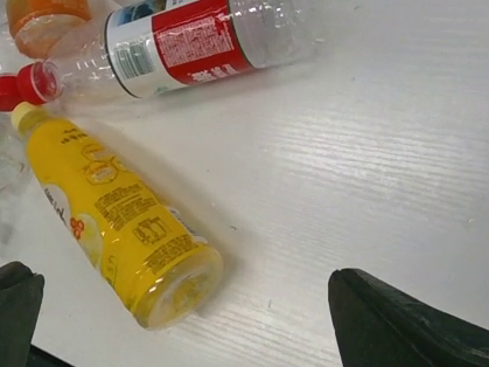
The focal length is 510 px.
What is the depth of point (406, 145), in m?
0.303
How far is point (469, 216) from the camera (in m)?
0.285
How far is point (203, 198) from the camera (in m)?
0.365
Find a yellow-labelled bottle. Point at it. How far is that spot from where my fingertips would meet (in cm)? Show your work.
Where the fingertips would meet: at (182, 274), depth ≈ 14.9 cm
Yellow-labelled bottle: at (152, 256), depth ≈ 30.0 cm
Forward = object depth - fingertip depth = 30.0 - 14.9 = 15.1 cm
Right of the fingertips ≈ -2.1 cm
Down from the fingertips ≈ 0.8 cm
Total distance = √(forward² + right² + down²) = √(15.1² + (-2.1)² + 0.8²) = 15.3 cm
